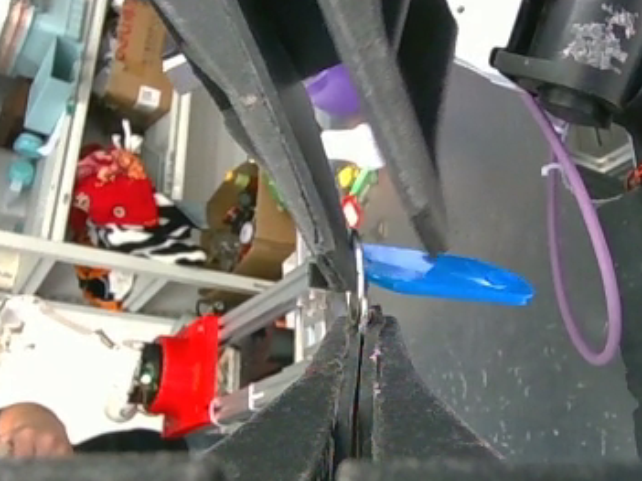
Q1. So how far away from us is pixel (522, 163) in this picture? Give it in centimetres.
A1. 59

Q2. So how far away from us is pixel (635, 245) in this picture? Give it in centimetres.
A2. 47

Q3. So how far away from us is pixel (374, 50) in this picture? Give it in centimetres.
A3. 13

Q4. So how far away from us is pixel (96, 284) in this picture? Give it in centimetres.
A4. 232

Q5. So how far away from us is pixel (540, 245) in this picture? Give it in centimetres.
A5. 55

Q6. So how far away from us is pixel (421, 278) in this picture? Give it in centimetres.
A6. 14

